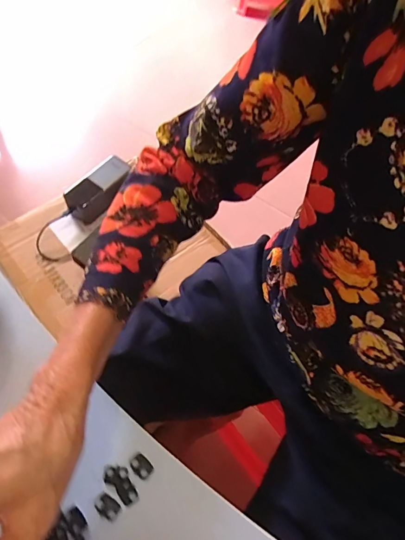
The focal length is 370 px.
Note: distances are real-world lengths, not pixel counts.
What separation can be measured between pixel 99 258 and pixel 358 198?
199 mm

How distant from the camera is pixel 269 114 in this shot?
27.2 cm

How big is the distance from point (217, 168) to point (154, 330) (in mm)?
221

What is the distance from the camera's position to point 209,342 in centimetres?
46.8

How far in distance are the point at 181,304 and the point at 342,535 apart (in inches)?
12.15

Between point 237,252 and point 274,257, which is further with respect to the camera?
point 237,252

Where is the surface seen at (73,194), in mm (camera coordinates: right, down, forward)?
(-230, -135, 661)

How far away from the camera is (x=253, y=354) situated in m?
0.46

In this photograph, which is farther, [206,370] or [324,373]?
[206,370]

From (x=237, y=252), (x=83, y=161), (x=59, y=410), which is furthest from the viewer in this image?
(x=83, y=161)

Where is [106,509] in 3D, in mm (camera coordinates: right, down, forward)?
(-71, 176, 271)

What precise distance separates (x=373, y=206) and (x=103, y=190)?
1.682 ft

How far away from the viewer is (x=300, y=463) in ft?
1.39

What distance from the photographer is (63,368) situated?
0.781ft

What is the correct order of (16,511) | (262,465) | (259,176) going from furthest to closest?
(262,465) > (259,176) > (16,511)

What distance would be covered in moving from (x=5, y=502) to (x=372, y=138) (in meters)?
0.30

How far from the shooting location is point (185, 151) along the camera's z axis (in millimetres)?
314

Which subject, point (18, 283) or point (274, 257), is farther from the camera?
point (18, 283)

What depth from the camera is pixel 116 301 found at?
0.28 meters

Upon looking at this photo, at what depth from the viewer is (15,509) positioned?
0.642 ft

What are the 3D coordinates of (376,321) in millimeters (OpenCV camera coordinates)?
(138, 41, 293)

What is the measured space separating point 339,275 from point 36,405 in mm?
247

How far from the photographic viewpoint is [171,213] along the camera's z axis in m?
0.32
